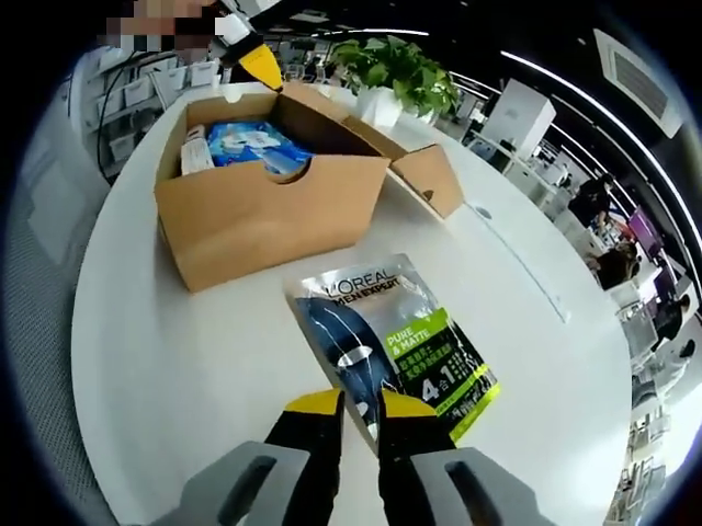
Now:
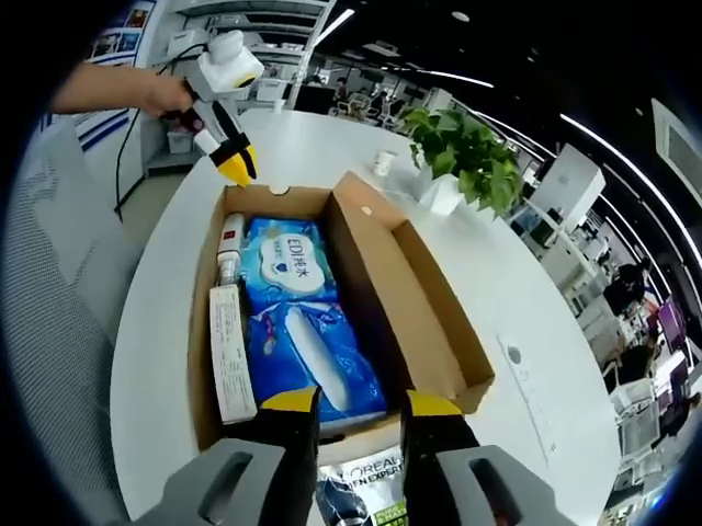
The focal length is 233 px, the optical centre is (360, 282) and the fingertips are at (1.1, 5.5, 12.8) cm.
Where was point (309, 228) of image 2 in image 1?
[263, 126]
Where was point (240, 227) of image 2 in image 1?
[202, 129]
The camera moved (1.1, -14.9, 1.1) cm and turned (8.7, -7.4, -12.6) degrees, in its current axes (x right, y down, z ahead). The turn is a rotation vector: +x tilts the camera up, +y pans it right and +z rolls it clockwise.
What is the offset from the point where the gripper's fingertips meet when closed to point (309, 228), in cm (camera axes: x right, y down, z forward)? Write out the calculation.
In image 1: (263, 126)
Lens distortion: too large to triangulate
Depth by eye ≈ 32.6 cm
Right of the camera ≈ -7.3 cm
Down from the camera ≈ -7.8 cm
Offset = (right, down, depth) - fingertips = (-7.3, -7.8, 32.6) - (1.1, 5.5, 12.8) = (-8.4, -13.3, 19.8) cm
Between the fingers? no
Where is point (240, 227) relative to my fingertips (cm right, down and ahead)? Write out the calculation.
In image 1: (202, 129)
Lens distortion: too large to triangulate
Depth by eye ≈ 26.1 cm
Right of the camera ≈ -15.1 cm
Down from the camera ≈ -6.9 cm
Offset = (right, down, depth) - fingertips = (-15.1, -6.9, 26.1) - (1.1, 5.5, 12.8) = (-16.2, -12.4, 13.3) cm
Between the fingers? no
